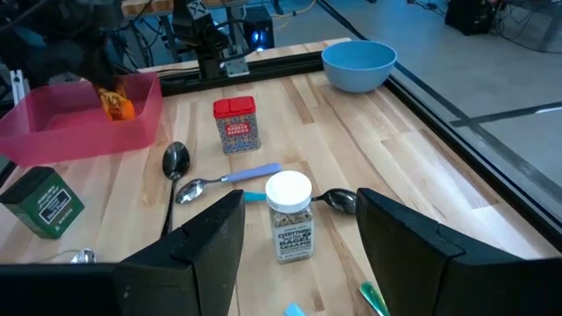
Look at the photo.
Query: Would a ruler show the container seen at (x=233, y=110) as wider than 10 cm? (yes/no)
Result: no
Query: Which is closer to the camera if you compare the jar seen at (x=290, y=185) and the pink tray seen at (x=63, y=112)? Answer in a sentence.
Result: From the camera's viewpoint, the closer of the jar seen at (x=290, y=185) and the pink tray seen at (x=63, y=112) is the jar.
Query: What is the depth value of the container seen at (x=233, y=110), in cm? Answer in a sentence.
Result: The distance between the lens and the container seen at (x=233, y=110) is 44.1 cm.
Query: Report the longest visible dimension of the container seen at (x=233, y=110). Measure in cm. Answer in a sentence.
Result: The overall length of the container seen at (x=233, y=110) works out to 8.9 cm.
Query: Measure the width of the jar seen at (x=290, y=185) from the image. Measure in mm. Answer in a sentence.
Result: The physical width of the jar seen at (x=290, y=185) comes out to 40 mm.
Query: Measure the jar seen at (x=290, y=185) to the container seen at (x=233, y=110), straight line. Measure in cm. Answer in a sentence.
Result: The straight-line distance between the jar seen at (x=290, y=185) and the container seen at (x=233, y=110) is 20.7 cm.
